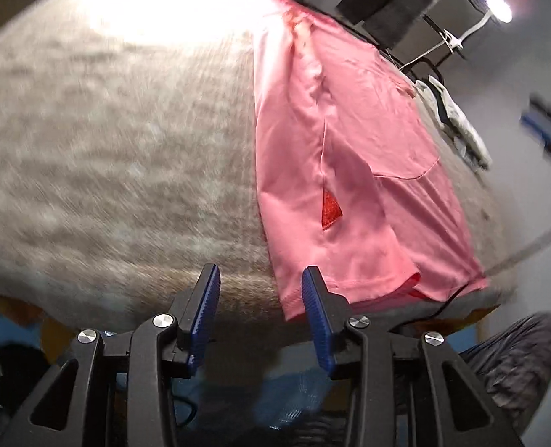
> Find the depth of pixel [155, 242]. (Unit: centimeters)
It's about 13.1 cm away.
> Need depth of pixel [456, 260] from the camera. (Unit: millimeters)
It's 258 mm away.
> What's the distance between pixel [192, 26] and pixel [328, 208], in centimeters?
That's roughly 27.2 cm.
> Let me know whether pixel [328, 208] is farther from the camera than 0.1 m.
yep
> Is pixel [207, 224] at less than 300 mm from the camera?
yep
